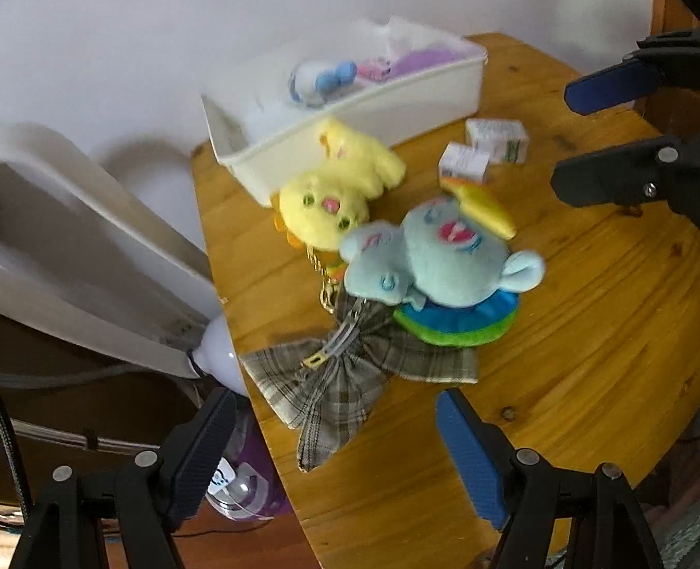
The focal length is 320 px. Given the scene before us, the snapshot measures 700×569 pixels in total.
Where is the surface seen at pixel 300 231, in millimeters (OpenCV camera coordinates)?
(-37, -41, 241)

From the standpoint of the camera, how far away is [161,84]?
1.075 feet

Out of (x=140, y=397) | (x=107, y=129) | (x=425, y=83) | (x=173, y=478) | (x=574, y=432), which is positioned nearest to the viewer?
(x=173, y=478)

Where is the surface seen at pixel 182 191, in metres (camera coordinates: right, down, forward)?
(-0.286, -0.167, 0.486)

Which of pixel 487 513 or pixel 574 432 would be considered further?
pixel 574 432

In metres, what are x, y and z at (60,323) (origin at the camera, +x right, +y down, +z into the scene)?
(-0.417, 0.046, 0.319)

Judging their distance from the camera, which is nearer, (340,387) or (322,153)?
(340,387)

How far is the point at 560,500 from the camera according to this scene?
0.06 m

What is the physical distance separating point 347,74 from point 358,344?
0.31 m

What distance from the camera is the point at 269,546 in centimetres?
69.6

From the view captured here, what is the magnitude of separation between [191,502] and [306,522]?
6.53 inches

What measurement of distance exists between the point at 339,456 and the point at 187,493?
0.16 meters

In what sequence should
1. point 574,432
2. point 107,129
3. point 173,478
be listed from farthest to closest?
point 107,129
point 574,432
point 173,478

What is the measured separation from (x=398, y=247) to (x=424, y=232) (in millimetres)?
19

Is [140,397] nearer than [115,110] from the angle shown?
No

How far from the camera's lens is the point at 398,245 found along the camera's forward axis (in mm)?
199

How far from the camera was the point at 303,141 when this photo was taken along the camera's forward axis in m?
0.26

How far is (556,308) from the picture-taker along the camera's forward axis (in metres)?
0.22

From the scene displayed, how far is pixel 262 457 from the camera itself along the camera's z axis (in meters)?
0.64

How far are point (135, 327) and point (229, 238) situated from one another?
0.57 meters

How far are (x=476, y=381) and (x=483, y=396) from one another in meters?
0.03

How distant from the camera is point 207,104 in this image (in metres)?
0.36

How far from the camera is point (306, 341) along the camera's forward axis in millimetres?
228
